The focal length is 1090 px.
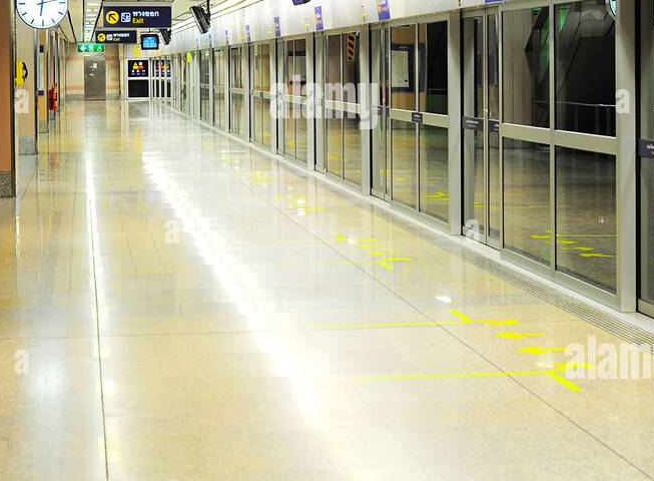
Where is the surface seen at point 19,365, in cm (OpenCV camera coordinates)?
(-161, 65, 580)

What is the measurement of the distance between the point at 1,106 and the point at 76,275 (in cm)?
591

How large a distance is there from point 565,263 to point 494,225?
146 centimetres

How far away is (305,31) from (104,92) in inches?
1957

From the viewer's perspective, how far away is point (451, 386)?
211 inches

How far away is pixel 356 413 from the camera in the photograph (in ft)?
16.2

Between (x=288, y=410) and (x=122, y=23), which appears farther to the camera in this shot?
(x=122, y=23)

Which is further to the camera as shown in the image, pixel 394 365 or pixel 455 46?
pixel 455 46

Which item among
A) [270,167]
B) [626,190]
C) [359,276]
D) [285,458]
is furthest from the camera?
[270,167]

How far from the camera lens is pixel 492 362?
581cm

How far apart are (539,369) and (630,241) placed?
63.6 inches

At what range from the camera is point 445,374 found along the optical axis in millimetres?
5569

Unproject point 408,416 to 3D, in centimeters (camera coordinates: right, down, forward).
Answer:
(36, 77, 489)

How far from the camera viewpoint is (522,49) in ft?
29.0

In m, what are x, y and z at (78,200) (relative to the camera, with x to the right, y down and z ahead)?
(-2.92, -0.47, 12.85)

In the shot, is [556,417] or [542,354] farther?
[542,354]

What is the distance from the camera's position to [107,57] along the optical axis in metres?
63.7

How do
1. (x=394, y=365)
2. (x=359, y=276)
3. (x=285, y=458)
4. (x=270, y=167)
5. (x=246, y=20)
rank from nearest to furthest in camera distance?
(x=285, y=458) < (x=394, y=365) < (x=359, y=276) < (x=270, y=167) < (x=246, y=20)

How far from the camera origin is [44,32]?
27431 millimetres

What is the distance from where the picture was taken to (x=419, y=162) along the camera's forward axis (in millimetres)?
11358

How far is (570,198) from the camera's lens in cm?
1192

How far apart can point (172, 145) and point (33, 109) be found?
117 inches

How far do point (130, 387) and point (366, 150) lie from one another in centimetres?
846
